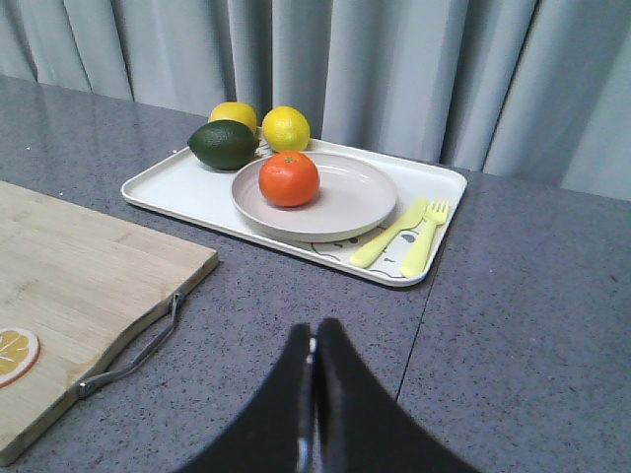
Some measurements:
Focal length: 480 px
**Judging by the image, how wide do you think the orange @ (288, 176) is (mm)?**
69 mm

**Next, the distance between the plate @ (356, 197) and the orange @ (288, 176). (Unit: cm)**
10.6 cm

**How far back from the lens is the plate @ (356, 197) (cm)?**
61.2 cm

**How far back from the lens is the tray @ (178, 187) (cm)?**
61.3 cm

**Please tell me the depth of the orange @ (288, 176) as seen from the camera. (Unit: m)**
0.548 m

